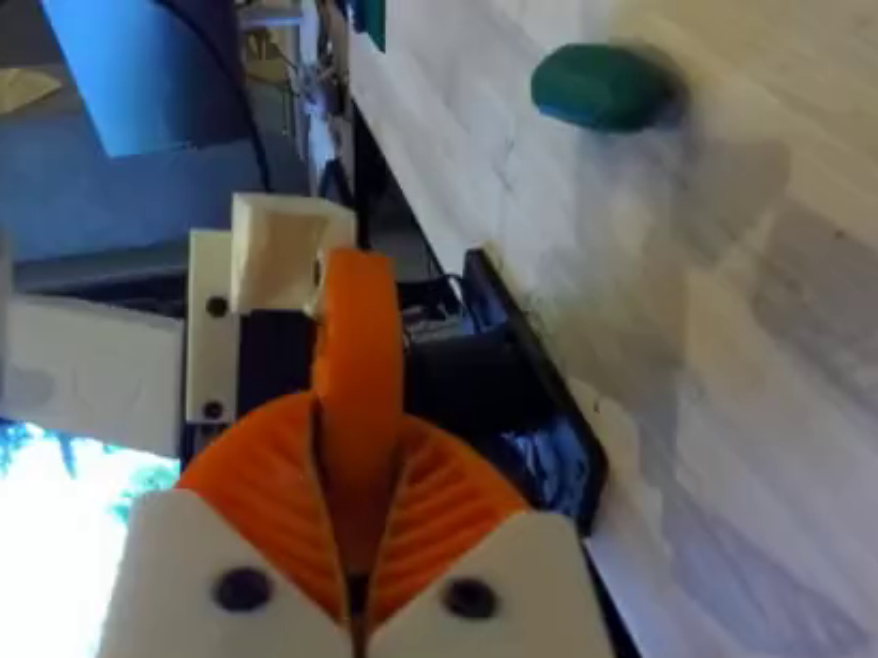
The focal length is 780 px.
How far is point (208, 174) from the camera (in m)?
3.664
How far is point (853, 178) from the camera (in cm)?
22.1
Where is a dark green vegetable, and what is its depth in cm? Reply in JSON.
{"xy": [602, 86], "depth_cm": 29.6}
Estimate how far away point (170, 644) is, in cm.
11.8
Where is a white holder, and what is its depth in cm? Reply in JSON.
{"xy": [275, 247], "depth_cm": 27.5}
